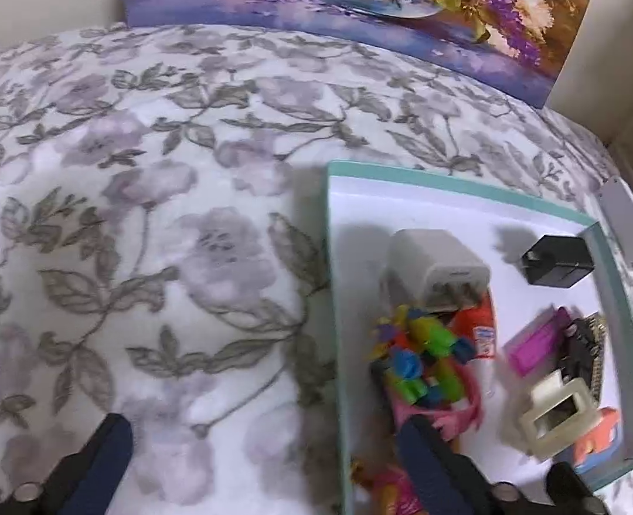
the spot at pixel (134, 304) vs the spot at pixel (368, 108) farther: The spot at pixel (368, 108)
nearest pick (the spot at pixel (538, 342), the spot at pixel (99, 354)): The spot at pixel (99, 354)
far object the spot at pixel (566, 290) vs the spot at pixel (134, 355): The spot at pixel (566, 290)
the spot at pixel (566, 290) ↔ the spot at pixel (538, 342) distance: 8.4 centimeters
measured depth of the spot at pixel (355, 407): 18.0 centimeters
